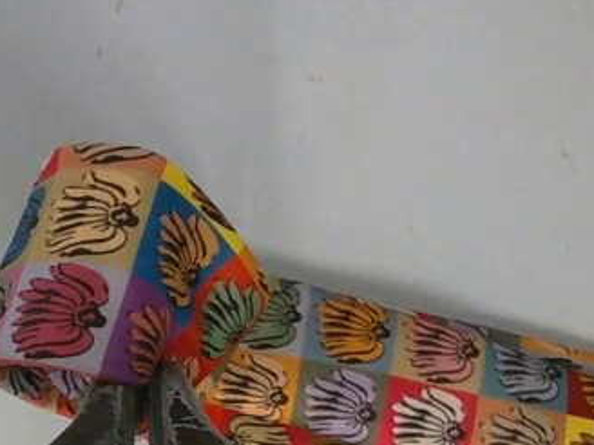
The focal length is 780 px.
Question: Is the camera more than 70 millimetres away from the spot at pixel [174, 243]?
Answer: Yes.

Question: I need to know which is nearer the camera, the spot at pixel [498, 198] or the spot at pixel [149, 335].
Answer: The nearer one is the spot at pixel [149, 335].

Question: For the log: distance between the spot at pixel [482, 60] and the spot at pixel [346, 326], in mm? A rough figure will do.
Answer: Estimated: 88 millimetres.

Question: How far away does the spot at pixel [346, 326] sit from the point where this was shot, in mm? A rough figure will do.
Answer: Around 197 millimetres.

Question: At what distance from the camera does the spot at pixel [397, 131] appear, in mm? A rough figure will do.
Answer: I'd estimate 223 millimetres.

Question: Range to the spot at pixel [482, 60], in mm? A rough figure will do.
Answer: Somewhere near 234 millimetres.

Question: What distance is the spot at pixel [241, 199] from the camera at, in mm? A rough figure will do.
Answer: It's about 210 millimetres away.

